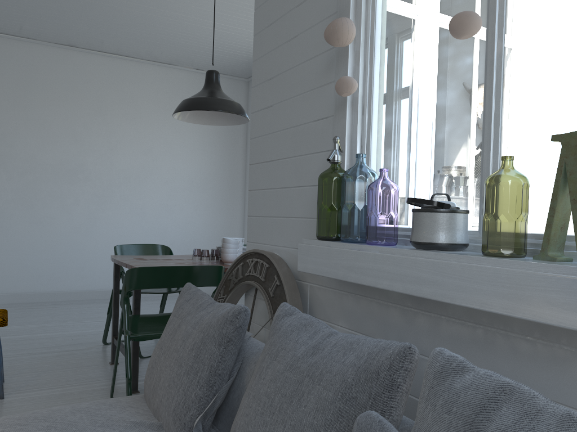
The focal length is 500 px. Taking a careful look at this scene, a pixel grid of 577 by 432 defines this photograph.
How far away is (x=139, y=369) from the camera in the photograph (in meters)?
4.16

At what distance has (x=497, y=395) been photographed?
910 millimetres

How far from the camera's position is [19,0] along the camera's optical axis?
18.6 feet

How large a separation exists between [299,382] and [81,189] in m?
6.79

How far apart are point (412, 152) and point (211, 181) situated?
6.73m

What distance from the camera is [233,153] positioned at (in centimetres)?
848

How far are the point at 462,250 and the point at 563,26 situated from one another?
2.22 ft

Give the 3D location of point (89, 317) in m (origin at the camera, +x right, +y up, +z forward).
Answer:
(-2.45, -1.14, 6.14)

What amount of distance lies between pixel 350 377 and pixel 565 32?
1.07 m

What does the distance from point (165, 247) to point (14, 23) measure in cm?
376

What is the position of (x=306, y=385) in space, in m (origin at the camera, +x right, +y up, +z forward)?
(0.05, -0.42, 1.30)

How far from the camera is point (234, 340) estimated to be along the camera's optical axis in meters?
1.72

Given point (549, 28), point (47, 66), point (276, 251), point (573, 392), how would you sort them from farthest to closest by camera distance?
point (47, 66) > point (276, 251) > point (549, 28) > point (573, 392)

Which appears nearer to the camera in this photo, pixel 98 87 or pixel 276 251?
pixel 276 251

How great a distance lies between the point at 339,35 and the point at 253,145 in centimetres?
108

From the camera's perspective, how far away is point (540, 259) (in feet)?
4.04

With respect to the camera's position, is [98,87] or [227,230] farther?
[227,230]

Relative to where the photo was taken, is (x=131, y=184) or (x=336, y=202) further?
(x=131, y=184)

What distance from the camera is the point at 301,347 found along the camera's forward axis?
1426mm

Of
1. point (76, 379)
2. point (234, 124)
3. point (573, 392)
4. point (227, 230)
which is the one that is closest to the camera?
point (573, 392)

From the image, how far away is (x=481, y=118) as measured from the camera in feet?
5.11

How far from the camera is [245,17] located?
5.92 m

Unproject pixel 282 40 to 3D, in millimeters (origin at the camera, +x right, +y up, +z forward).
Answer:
(-30, 950, 2563)
